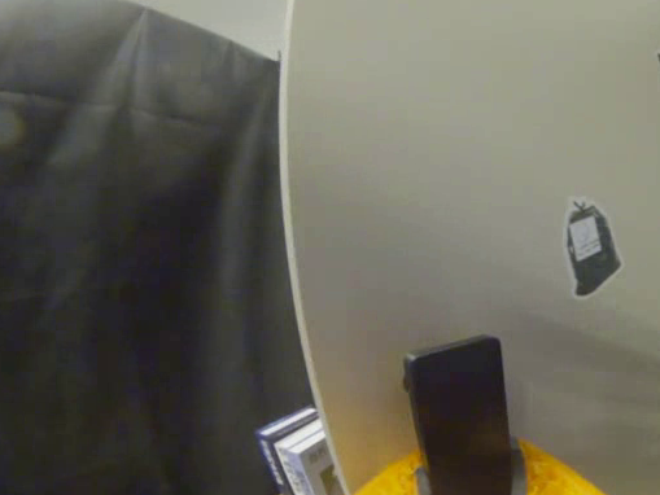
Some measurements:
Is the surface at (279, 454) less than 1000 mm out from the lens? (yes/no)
yes
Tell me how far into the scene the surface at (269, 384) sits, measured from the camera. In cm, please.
Close to 100.8 cm.
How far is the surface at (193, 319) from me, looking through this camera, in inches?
About 36.8 in.
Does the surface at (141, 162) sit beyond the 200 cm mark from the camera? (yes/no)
no
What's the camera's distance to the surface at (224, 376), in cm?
Approximately 94.8 cm.
